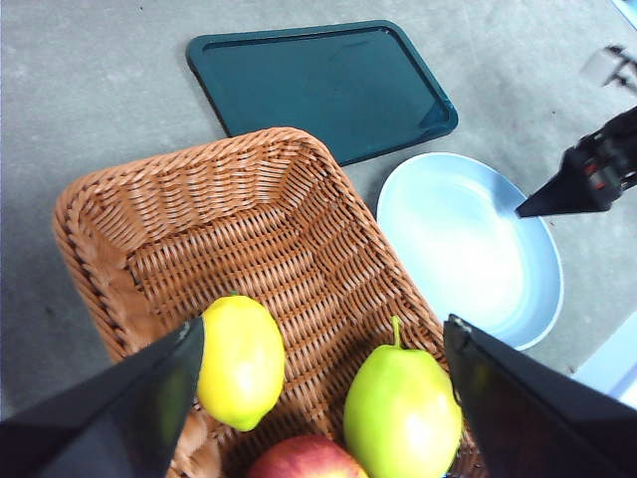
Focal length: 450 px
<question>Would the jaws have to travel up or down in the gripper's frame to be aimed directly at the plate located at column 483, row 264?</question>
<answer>down</answer>
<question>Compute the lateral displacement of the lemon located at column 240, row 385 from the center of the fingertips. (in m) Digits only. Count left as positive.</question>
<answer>+0.048</answer>
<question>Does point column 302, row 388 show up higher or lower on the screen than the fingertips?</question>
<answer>lower</answer>
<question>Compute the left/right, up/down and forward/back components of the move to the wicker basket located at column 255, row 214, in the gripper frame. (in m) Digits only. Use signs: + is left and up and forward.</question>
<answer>+0.058, -0.038, +0.238</answer>
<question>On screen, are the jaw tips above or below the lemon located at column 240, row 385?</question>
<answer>above</answer>
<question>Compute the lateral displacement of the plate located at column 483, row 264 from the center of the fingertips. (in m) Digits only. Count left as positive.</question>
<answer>-0.156</answer>
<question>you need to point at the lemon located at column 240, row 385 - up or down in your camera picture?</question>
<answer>down</answer>
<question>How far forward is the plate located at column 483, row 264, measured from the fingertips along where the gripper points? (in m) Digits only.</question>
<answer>0.297</answer>
